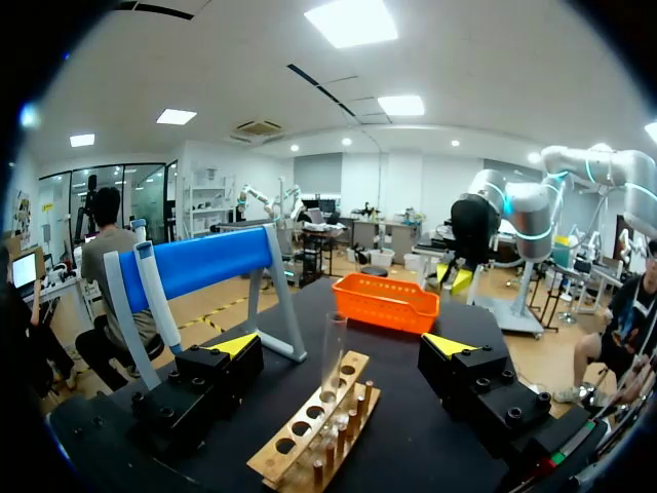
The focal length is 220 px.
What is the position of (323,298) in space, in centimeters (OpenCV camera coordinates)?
(-5.0, 13.8, 71.7)

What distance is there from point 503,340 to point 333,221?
16.396ft

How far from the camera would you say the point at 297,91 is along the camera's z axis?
2265 mm

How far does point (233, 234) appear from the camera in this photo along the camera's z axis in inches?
12.25

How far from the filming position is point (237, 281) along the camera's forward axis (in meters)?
2.788

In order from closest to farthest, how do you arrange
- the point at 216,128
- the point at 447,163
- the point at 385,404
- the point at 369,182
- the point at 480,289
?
the point at 385,404 → the point at 480,289 → the point at 216,128 → the point at 447,163 → the point at 369,182

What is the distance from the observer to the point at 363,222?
404.4 centimetres

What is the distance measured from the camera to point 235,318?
1883 mm

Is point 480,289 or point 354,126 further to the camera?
point 354,126

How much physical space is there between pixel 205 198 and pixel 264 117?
87.24 inches

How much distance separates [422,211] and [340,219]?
204.2cm

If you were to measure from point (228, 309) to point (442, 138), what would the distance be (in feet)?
14.549

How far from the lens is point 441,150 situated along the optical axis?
4.156 m

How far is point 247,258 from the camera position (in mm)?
332

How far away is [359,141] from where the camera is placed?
432.5cm

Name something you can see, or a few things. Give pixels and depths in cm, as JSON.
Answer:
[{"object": "test tube", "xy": [335, 358], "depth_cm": 20.8}]

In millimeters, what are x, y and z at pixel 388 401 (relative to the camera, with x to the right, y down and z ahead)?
(85, 247, 309)

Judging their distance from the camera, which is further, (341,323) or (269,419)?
(269,419)
